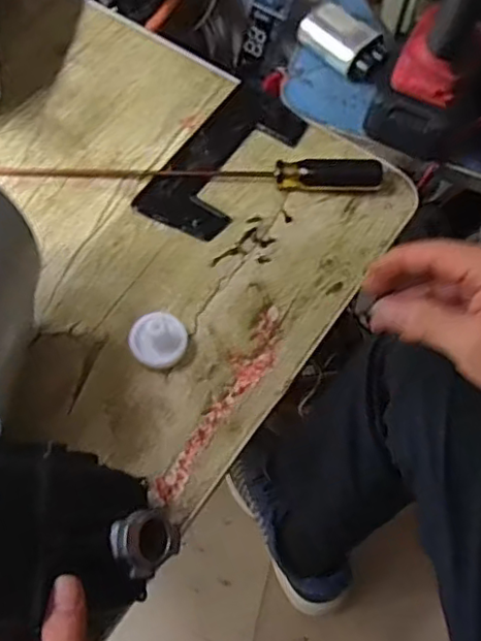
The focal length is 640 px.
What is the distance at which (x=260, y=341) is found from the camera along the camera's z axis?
0.533m

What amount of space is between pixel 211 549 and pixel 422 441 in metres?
0.499

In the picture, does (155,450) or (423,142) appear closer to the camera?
(155,450)

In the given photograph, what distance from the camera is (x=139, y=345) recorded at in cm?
50.6

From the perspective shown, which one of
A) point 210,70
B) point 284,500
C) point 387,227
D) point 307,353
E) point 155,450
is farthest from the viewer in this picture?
point 284,500

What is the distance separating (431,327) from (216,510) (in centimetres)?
61.3

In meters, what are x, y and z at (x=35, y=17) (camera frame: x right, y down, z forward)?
(-0.209, -0.298, 0.698)

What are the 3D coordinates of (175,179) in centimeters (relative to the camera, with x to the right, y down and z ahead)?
(-6.0, -12.2, 60.7)

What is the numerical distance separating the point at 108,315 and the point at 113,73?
267mm

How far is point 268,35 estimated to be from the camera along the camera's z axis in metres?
0.988

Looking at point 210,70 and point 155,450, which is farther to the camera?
point 210,70

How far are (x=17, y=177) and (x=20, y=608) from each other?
15.96 inches

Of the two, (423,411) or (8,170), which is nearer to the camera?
(423,411)

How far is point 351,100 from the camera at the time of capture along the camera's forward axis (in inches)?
26.59

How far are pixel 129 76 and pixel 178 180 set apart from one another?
13.5 centimetres

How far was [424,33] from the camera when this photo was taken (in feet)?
1.924

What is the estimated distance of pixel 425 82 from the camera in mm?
592

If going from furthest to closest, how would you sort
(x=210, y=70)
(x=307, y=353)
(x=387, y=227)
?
1. (x=210, y=70)
2. (x=387, y=227)
3. (x=307, y=353)

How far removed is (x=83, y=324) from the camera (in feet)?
1.750

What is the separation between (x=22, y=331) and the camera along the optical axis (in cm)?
42.5

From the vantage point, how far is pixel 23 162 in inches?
24.01

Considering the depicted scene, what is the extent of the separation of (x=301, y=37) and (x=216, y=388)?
1.265 feet

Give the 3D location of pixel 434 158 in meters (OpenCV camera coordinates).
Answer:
(0.180, -0.145, 0.643)
